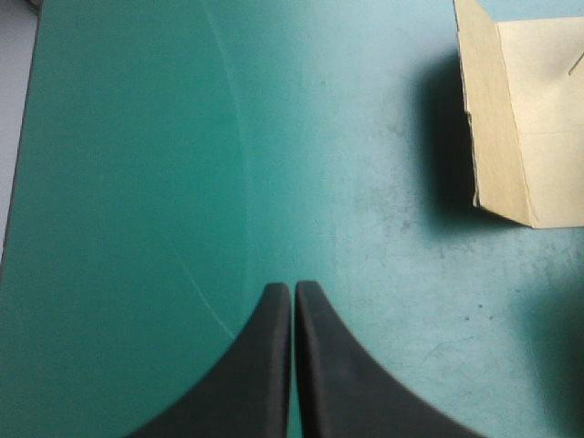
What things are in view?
Cardboard box, green surface, dark gripper fingers
Does the point at (526, 314) or the point at (224, 110) sit farther from the camera?
the point at (224, 110)
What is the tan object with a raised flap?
An open cardboard box
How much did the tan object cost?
I can't tell its price from a photo.
Work out how far the point at (56, 351) is from the camera's viewpoint. A rough figure will do. Write numbers in words.
thirty-four centimetres
Tell which is farther away: the point at (470, 289) or the point at (133, 20).
the point at (133, 20)
Estimate the distance from the camera to the cardboard box at pixel (535, 119). A rough figure will do. Write numbers in words.
thirty-six centimetres
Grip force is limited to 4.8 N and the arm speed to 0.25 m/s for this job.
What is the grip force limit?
4.8 N
